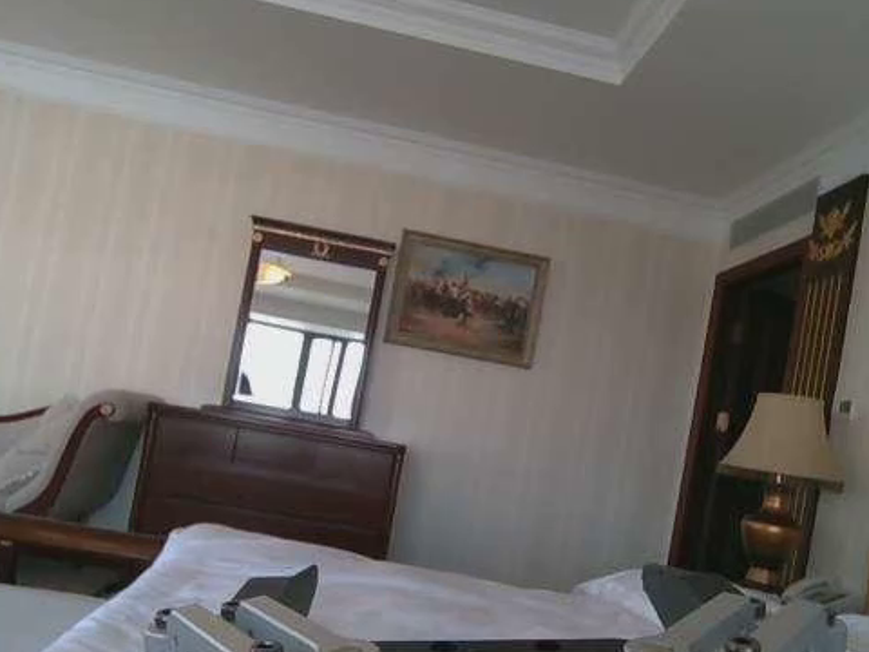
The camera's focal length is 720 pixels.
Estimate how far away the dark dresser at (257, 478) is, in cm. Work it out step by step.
True span: about 112.2 cm
Opposite edges: (141, 466), (395, 493)
Span in the image = sqrt((395 - 141)^2 + (493 - 466)^2) = 255 px
Distance from the camera = focal length * true span / span in the image = 720 * 112.2 / 255 = 316.8 cm
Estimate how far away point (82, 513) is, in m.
3.131
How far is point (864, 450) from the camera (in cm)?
250.5
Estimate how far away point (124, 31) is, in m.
3.129
